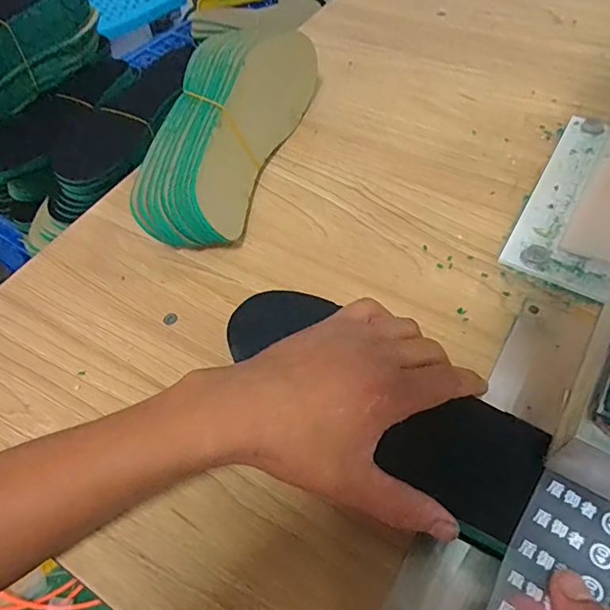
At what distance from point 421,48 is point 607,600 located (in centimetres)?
55.2

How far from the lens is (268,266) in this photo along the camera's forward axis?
1.283 feet

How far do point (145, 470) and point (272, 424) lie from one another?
65 millimetres

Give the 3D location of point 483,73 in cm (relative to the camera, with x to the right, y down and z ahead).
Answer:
(19.5, -25.3, 52.2)

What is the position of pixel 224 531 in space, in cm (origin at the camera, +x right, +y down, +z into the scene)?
(-4.7, 13.3, 28.1)

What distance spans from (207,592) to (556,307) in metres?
0.297

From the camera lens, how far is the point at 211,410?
0.229 m

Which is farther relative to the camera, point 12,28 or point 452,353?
point 12,28

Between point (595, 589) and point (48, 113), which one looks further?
point (48, 113)

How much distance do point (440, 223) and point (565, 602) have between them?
28.1 centimetres

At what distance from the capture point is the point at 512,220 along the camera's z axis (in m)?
0.397

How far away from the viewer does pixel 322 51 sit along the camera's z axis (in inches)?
21.81

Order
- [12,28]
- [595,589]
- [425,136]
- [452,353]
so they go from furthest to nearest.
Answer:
[12,28] → [425,136] → [452,353] → [595,589]

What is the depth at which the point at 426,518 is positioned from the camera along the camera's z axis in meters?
0.229

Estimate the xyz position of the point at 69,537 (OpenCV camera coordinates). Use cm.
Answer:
(-12.4, 12.2, 25.1)

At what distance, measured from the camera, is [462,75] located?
1.712 feet

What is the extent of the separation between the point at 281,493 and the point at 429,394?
0.112 meters

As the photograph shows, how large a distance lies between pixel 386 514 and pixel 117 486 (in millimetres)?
130

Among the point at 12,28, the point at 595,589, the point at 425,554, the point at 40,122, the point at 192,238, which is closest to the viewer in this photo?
the point at 595,589

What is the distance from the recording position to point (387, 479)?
0.231 meters

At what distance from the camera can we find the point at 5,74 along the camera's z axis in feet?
1.883

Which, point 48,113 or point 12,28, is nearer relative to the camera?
point 12,28

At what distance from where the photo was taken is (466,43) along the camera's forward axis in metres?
0.557
